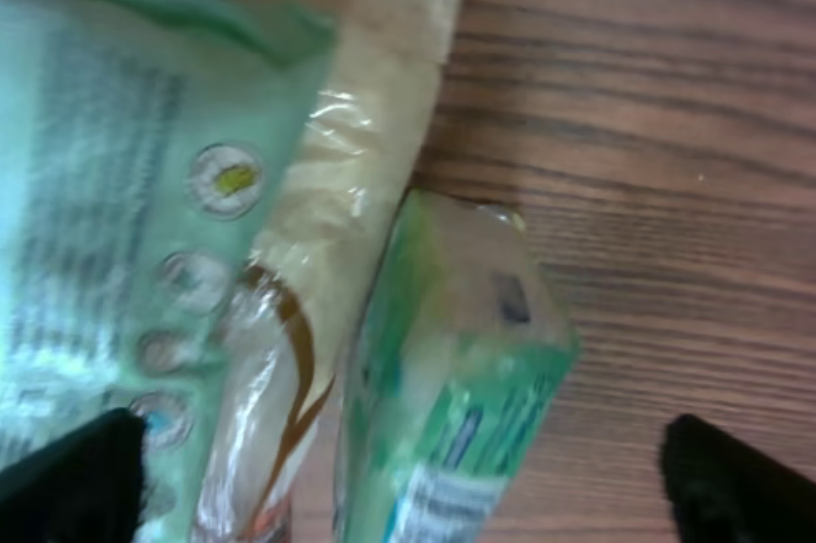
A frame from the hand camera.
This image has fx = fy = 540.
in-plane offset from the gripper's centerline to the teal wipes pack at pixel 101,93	45 millimetres left, 59 millimetres up
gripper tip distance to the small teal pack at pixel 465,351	27 millimetres
